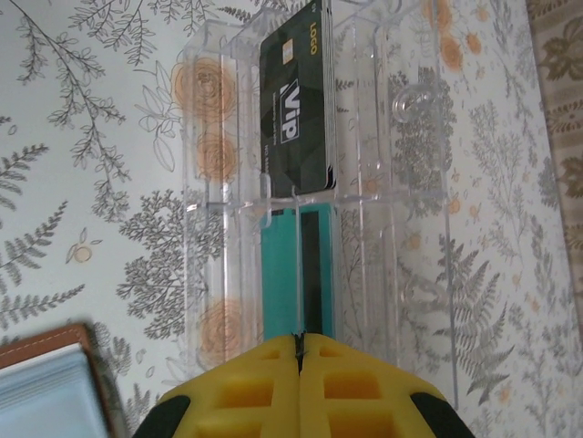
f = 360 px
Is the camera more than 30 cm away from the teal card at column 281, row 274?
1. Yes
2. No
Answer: 2. No
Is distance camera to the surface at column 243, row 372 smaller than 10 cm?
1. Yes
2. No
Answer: 1. Yes
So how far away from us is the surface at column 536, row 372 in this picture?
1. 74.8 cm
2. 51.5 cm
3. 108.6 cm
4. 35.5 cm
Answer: 4. 35.5 cm
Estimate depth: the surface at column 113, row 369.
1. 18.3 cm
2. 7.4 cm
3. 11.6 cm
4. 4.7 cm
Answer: 1. 18.3 cm
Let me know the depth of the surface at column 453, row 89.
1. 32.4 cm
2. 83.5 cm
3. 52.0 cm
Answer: 1. 32.4 cm
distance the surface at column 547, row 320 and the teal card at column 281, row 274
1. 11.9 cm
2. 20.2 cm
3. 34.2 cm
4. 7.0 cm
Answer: 3. 34.2 cm
